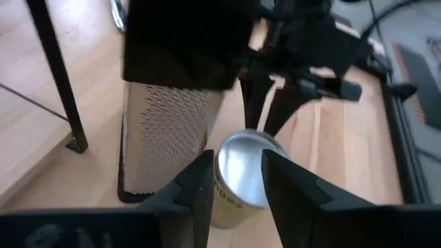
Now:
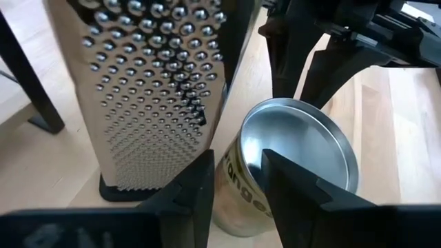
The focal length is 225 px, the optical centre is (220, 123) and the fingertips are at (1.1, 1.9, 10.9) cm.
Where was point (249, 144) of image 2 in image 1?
[225, 161]
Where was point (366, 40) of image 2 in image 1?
[306, 85]
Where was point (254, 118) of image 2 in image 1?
[228, 143]
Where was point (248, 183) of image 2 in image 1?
[223, 187]
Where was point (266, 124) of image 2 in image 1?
[236, 147]
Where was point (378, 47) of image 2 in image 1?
[315, 89]
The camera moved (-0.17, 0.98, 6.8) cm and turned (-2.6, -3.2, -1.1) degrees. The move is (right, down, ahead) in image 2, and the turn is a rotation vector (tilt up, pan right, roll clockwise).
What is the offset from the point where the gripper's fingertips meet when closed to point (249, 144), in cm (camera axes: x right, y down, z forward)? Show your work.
In image 1: (225, 161)
Lens distortion: small, but the parallax is too slight for a reliable depth
Estimated depth ≈ 11.5 cm
Right of the camera = (x - centre x) * depth / focal length = (249 - 220) * 11.5 / 225 = 1.5 cm
Down from the camera = (y - centre y) * depth / focal length = (144 - 123) * 11.5 / 225 = 1.1 cm
Offset = (right, down, depth) - fingertips = (1.5, 1.1, 11.5) - (1.1, 1.9, 10.9) = (0.4, -0.8, 0.6) cm
Between the fingers? maybe
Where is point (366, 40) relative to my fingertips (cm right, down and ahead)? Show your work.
In image 1: (306, 85)
Lens distortion: small
Corrected for the turn = (306, 85) rotated by (2.6, 3.2, 1.1) degrees = (322, 75)
Shift in x = 322 - 366 = -44 px
Pixels from centre = 322 - 220 = 102 px
Depth = (focal length * move right - pixels from centre * move ahead) / shift = (225 * (-0.17) - 102 * 6.8) / (-44) = (-38.25 - 693.6) / (-44) = -731.85 / (-44) = 16.6 cm
Right of the camera = (x - centre x) * depth / focal length = (366 - 220) * 16.6 / 225 = 10.8 cm
Down from the camera = (y - centre y) * depth / focal length = (40 - 123) * 16.6 / 225 = -6.1 cm
Offset = (right, down, depth) - fingertips = (10.8, -6.1, 16.6) - (1.1, 1.9, 10.9) = (9.7, -8.0, 5.7) cm
Between the fingers? no
